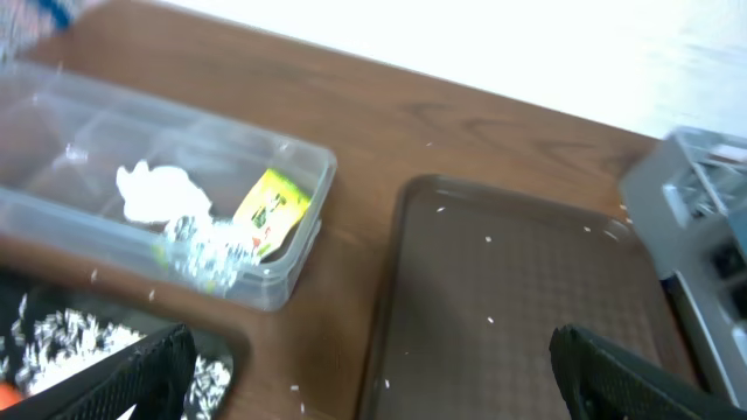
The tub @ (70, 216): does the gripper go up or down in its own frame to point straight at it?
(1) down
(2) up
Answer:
(1) down
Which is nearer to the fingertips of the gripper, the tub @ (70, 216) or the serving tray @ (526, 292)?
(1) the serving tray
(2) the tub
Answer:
(2) the tub
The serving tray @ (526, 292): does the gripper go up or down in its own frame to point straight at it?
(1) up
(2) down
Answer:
(2) down
